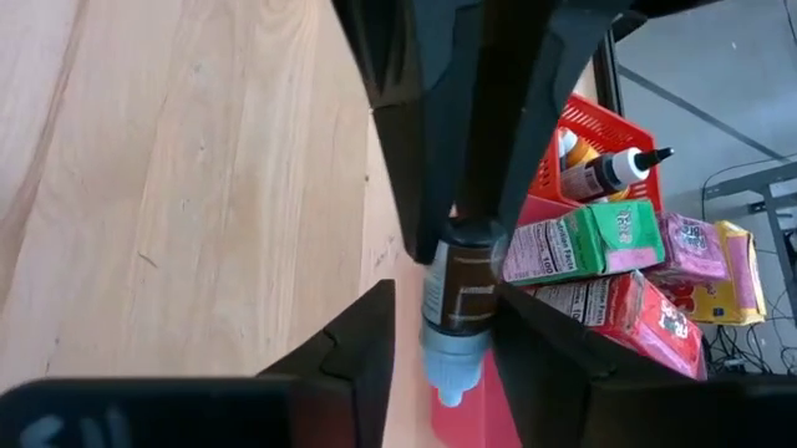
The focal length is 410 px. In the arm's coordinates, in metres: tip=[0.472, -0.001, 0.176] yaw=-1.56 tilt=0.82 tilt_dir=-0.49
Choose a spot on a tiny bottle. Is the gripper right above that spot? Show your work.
Tiny bottle: at (458, 296)
Spot straight below the gripper: (439, 294)
Gap right in the picture ≈ -0.007 m (measured parallel to the ground, though from here the point appears right of the landing spot)
Gap up in the picture ≈ -0.004 m
Picture right, in the arm's axes = (cos(yaw), sin(yaw)) = (cos(-1.56), sin(-1.56)) = (0.011, -1.000)
Picture up, in the arm's axes = (-sin(yaw), cos(yaw)) = (1.000, 0.011)
Move = gap right × picture right + gap up × picture up = -0.007 × (0.011, -1.000) + (-0.004) × (1.000, 0.011) = (-0.004, 0.007) m
New position = tip + move = (0.472, -0.001) + (-0.004, 0.007) = (0.468, 0.006) m
Distance to move = √((-0.004)² + 0.007²) = 0.008 m
Lined up (within 0.02 m)? 0.008 < 0.02, so yes
